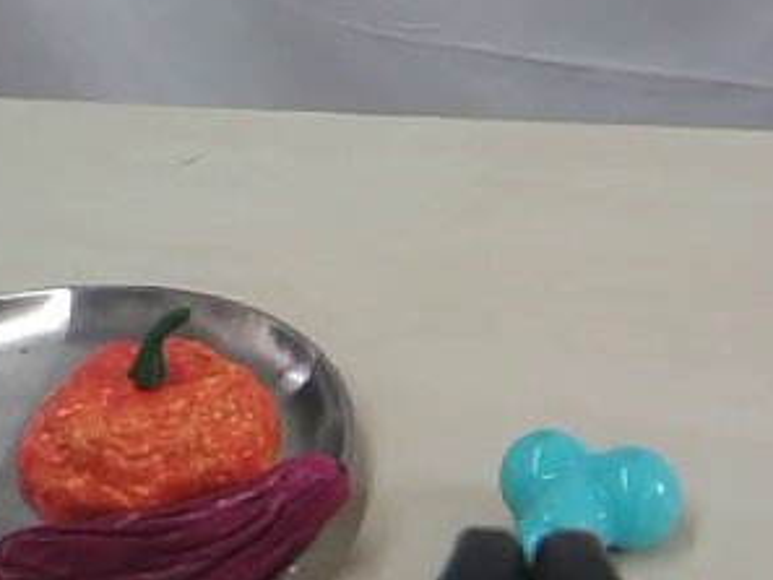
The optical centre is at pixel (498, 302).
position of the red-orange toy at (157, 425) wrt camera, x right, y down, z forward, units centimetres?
-10.5, 3.8, 39.4
